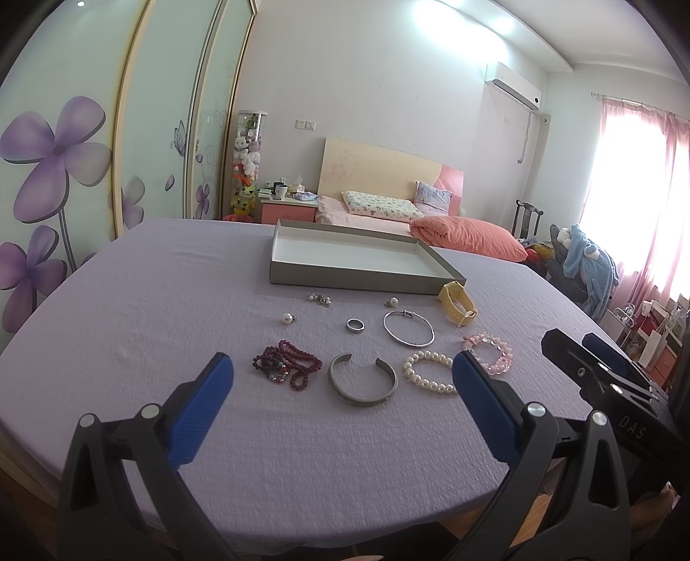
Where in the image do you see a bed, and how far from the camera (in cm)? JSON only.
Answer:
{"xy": [364, 220], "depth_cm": 192.1}

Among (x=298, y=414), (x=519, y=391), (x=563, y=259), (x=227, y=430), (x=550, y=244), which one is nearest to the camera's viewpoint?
(x=227, y=430)

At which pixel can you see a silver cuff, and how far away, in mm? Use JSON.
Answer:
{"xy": [362, 379], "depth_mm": 243}

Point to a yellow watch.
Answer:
(457, 302)

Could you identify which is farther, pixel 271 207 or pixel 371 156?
pixel 371 156

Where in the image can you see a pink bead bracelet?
(489, 355)

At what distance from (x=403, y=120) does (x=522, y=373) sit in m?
2.514

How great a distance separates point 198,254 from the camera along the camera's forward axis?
399mm

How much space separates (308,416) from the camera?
19.6 centimetres

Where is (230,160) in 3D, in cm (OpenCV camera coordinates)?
(-99.3, -106.1, 200.1)

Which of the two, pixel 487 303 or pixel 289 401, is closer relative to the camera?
pixel 289 401

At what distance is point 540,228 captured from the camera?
8.174ft

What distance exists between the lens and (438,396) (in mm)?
236

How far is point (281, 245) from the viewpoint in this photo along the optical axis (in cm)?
48.5

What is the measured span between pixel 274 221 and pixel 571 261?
2502 mm

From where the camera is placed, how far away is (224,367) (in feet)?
0.321

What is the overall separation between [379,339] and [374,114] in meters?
2.408

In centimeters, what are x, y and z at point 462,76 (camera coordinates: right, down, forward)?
(124.8, -215.7, 194.9)

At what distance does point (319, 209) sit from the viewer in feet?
6.710

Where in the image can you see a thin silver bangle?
(408,334)

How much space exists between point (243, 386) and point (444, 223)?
1.539 m

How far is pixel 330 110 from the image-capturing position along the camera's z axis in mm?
2004

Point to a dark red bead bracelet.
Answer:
(287, 364)
